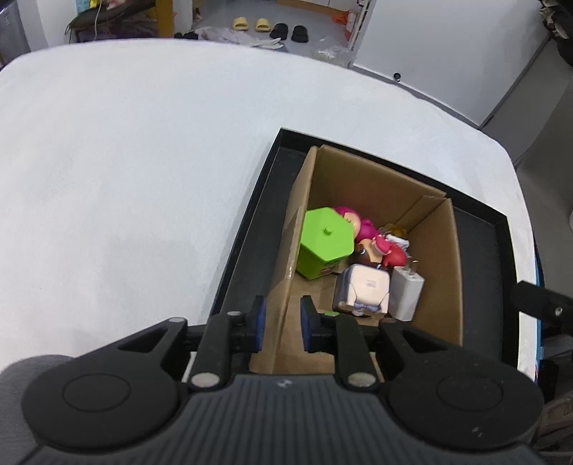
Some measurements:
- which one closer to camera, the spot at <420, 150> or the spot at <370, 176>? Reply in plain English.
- Comparing the spot at <420, 150> and the spot at <370, 176>, the smaller distance from the camera belongs to the spot at <370, 176>.
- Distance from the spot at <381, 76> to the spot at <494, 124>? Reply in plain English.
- The distance of the spot at <494, 124> from the spot at <381, 76> is about 73.5 centimeters.
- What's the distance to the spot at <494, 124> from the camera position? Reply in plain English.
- The distance from the camera to the spot at <494, 124> is 107.5 centimeters.
